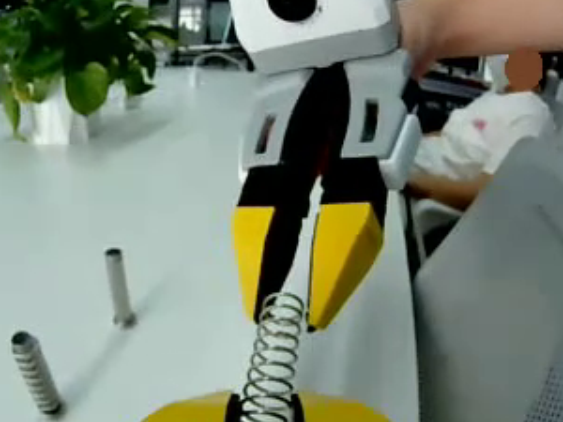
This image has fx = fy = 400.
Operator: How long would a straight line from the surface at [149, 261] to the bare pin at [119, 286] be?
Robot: About 9.1 cm, straight-line.
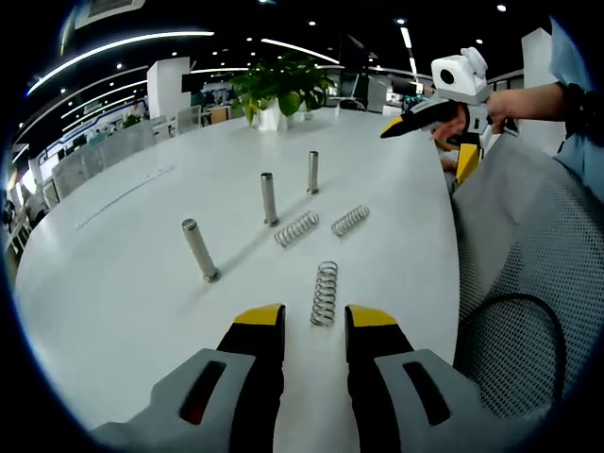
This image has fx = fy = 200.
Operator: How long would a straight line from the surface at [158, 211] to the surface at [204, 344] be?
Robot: About 23.0 cm, straight-line.
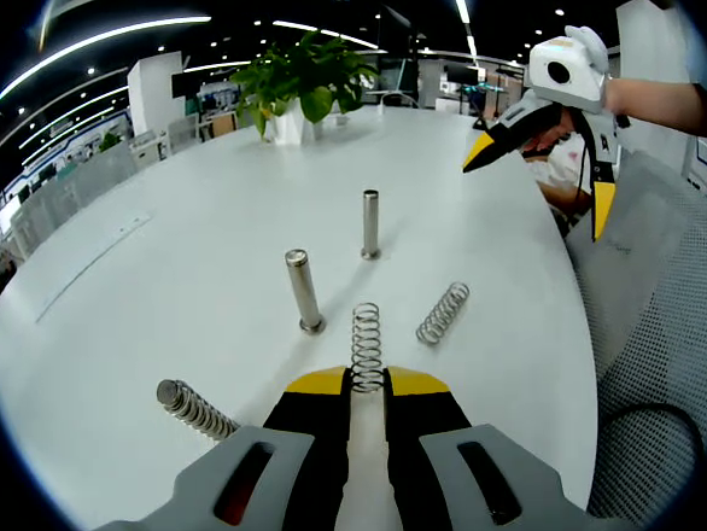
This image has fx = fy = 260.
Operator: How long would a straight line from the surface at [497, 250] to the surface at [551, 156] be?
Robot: About 99.5 cm, straight-line.
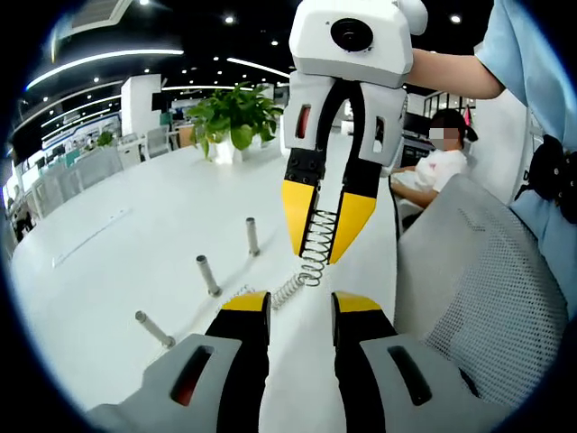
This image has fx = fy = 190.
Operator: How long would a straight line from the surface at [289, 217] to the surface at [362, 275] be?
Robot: About 17.2 cm, straight-line.
